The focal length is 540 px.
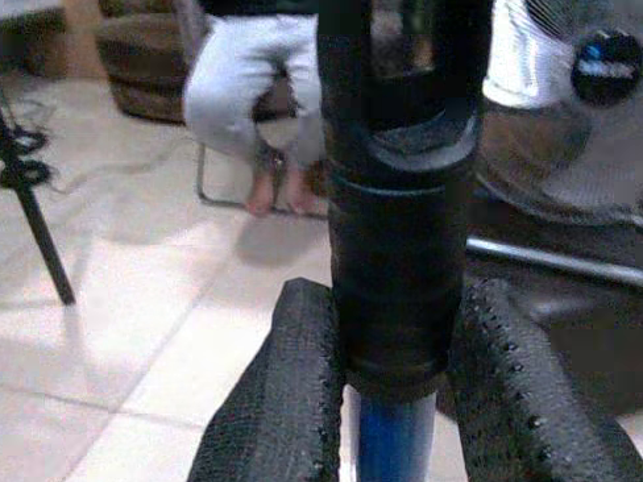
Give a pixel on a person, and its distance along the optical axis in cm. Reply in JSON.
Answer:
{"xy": [257, 69], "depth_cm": 133.6}

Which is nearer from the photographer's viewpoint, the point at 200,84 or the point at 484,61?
the point at 484,61

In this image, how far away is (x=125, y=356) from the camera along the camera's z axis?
1093mm

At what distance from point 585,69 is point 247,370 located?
78.9 cm

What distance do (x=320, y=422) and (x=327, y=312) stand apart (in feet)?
0.088

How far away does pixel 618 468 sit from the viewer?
0.053 metres

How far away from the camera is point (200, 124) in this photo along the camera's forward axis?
1.290 metres

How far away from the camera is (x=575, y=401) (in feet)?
0.196

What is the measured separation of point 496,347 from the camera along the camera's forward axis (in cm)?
7.3

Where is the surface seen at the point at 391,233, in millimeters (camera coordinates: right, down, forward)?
(10, -1, 74)

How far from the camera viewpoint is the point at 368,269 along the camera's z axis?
3.14 inches

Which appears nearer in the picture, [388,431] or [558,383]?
[558,383]

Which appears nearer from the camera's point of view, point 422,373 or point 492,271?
point 422,373

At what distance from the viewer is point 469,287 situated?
89 mm

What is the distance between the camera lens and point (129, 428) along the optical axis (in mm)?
951

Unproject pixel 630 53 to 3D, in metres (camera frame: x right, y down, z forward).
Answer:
(0.421, -0.256, 0.699)

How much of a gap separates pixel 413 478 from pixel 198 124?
125.8 centimetres

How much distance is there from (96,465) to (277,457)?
97.7 centimetres
